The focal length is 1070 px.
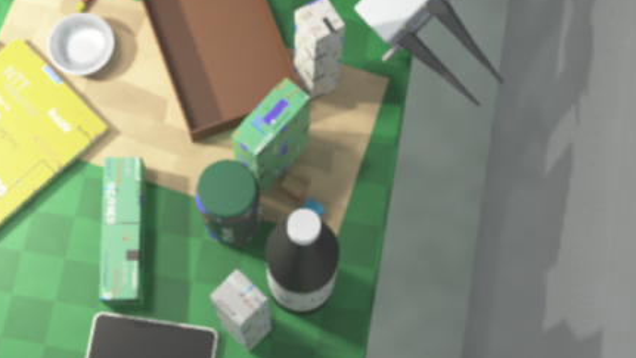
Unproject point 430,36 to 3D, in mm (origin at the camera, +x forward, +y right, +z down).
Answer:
(2097, 217, -278)

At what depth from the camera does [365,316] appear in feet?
4.162

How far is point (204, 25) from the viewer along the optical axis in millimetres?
1363

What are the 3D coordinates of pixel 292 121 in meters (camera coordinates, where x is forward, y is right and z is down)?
(1.174, -0.027, -0.063)

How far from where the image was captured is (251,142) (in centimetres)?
115.0

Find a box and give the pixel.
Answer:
(318, 47)

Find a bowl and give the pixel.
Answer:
(80, 43)

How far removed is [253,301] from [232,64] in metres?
0.397

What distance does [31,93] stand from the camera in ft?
4.326

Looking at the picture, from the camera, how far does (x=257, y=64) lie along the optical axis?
1350 mm

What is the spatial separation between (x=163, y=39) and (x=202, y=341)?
1.273 feet

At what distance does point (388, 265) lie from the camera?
1968mm

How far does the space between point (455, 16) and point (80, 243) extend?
51.8cm

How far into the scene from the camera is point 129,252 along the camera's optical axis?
1239 millimetres

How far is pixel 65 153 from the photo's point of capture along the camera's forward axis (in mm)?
1298

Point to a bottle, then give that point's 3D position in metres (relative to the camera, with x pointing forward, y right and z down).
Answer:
(301,262), at (1.054, -0.016, 0.083)
